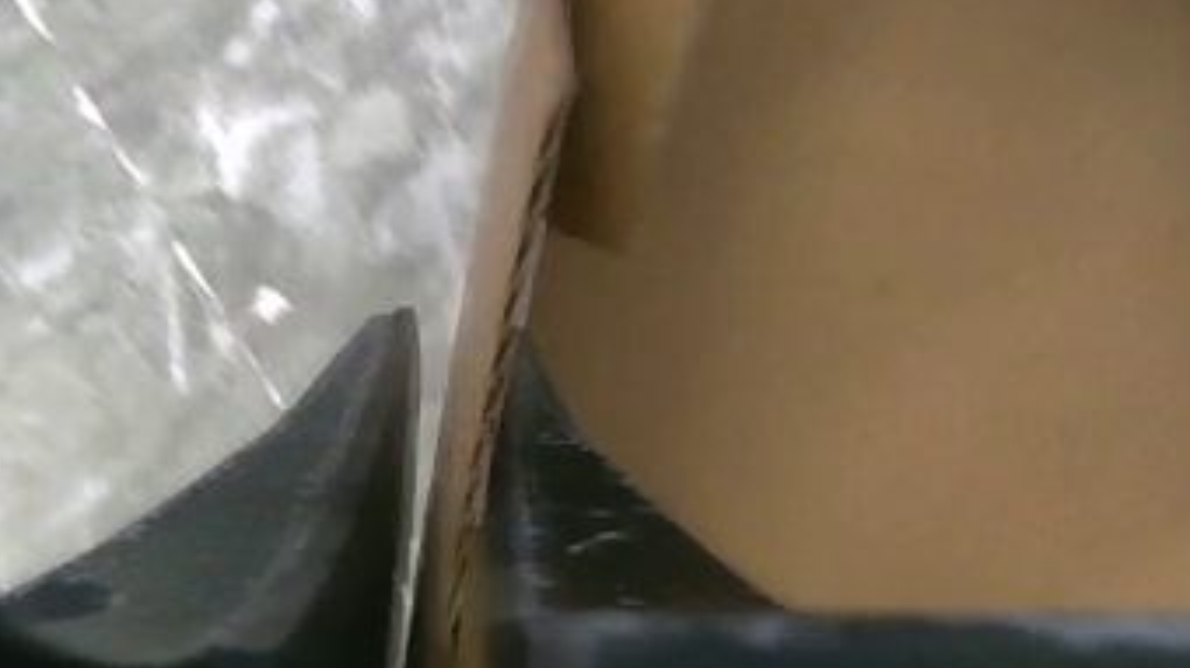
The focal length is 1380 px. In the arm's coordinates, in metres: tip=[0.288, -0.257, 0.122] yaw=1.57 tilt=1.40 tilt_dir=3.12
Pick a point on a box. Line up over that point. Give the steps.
Box: pixel (1037, 246)
Where the gripper would land: (400, 585)
Offset right in the picture ≈ 0.067 m
Offset up in the picture ≈ 0.015 m
Picture right, in the arm's axes = (cos(yaw), sin(yaw)) = (cos(1.57), sin(1.57)) = (0.001, 1.000)
Picture up, in the arm's axes = (-sin(yaw), cos(yaw)) = (-1.000, 0.001)
Move = offset right · picture right + offset up · picture up = 0.067 · (0.001, 1.000) + 0.015 · (-1.000, 0.001) = (-0.015, 0.067) m
Target = tip + move = (0.288, -0.257) + (-0.015, 0.067) = (0.273, -0.190) m
Distance to move = √((-0.015)² + 0.067²) = 0.069 m
Already lined up (within 0.02 m)? 0.069 ≥ 0.02, so no
